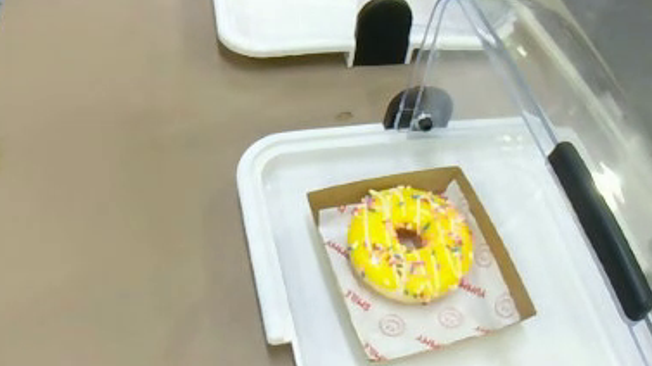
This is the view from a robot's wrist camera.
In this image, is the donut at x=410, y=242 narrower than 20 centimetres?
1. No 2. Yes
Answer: 2
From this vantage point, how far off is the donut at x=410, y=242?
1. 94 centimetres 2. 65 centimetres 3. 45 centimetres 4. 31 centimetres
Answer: 3
